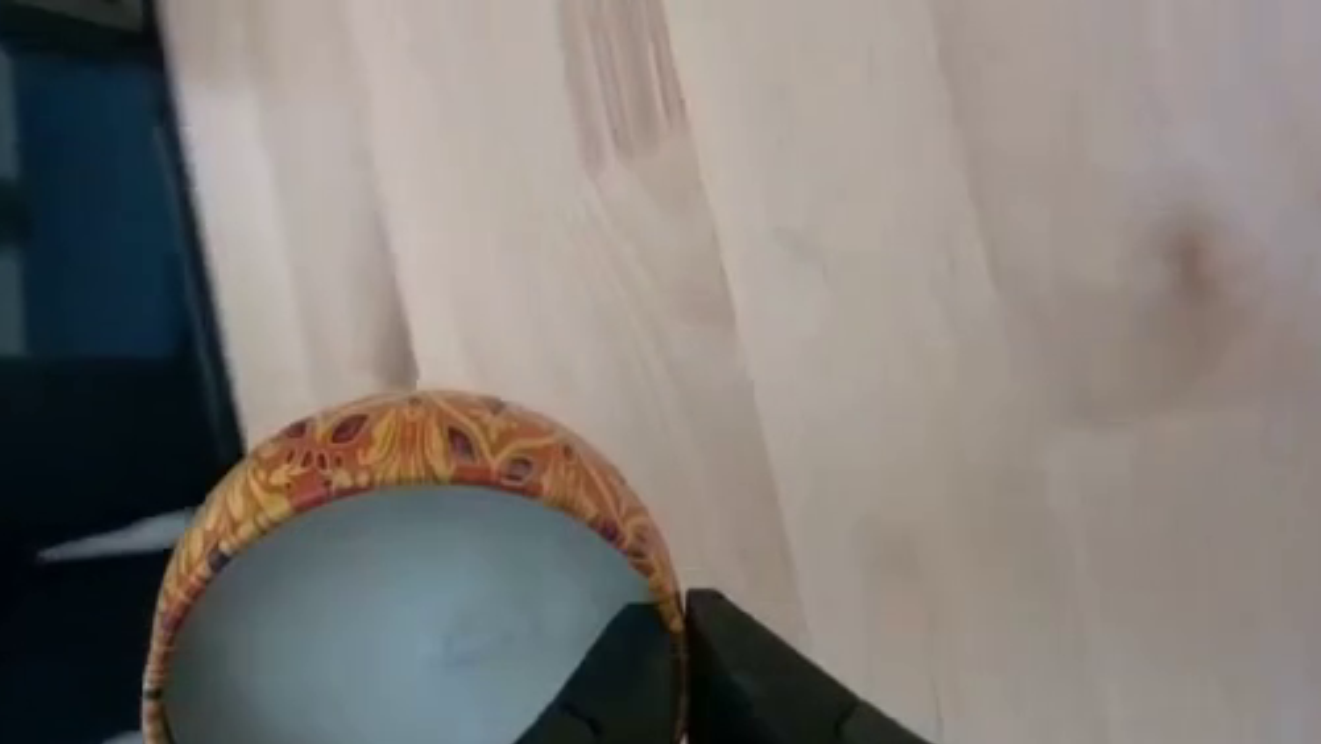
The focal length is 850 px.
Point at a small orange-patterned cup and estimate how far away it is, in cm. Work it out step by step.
Position in the image: (417, 552)
Endpoints: (162, 597), (676, 597)
Apparent span = 676 − 162 = 514 px
Real span ≈ 6.2 cm
Distance = focal length × real span ÷ apparent span = 850 × 6.2 ÷ 514 = 10.3 cm
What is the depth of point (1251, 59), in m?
0.114
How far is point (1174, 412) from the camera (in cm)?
12.3
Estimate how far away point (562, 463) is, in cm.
10.2
